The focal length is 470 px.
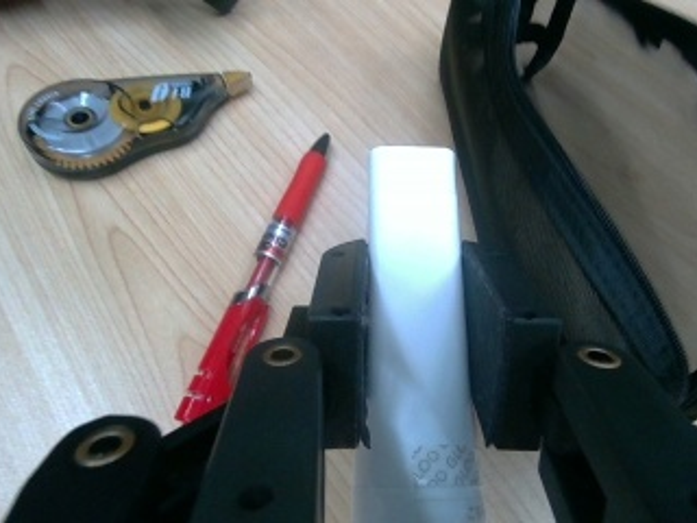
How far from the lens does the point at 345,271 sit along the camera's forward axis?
93mm

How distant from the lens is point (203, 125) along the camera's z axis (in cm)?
23.0

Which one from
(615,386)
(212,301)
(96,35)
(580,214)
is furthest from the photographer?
(96,35)

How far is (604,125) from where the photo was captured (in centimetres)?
25.4

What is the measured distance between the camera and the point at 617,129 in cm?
25.3

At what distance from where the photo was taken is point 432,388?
9.1 centimetres

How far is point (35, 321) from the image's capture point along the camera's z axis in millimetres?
176

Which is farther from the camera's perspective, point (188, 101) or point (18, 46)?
point (18, 46)

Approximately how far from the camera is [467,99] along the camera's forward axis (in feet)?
0.58

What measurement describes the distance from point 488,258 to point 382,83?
185mm

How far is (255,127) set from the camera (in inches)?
9.14

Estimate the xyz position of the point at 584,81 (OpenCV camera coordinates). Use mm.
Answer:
(138, -105, 271)

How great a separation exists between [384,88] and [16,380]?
8.22 inches

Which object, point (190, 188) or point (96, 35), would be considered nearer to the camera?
point (190, 188)

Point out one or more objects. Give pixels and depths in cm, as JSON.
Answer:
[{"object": "white oblong stick", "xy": [410, 197], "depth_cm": 11.3}, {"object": "open black pouch", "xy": [643, 164], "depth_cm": 24.1}, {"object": "red pen", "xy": [268, 262], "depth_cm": 18.6}, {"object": "correction tape dispenser", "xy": [123, 107], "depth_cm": 21.2}]

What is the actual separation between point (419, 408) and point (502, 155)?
0.09 meters

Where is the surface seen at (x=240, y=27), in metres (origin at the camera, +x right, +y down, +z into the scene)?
(-0.061, -0.133, 0.269)

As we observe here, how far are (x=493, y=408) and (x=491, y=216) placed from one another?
10.1 centimetres
